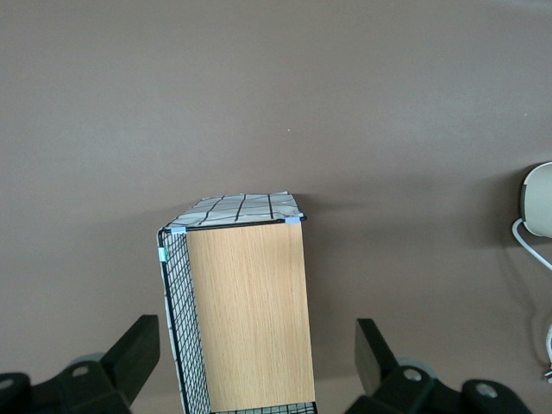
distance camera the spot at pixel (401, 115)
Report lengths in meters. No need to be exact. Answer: About 0.57 m.
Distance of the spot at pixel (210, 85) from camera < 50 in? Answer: Yes.
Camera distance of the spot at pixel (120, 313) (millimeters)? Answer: About 595 mm.
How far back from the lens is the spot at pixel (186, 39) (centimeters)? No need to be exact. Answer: About 54 cm.
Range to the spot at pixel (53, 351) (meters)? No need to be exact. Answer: About 0.60 m.
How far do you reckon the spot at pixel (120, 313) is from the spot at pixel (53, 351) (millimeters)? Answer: About 142 mm.
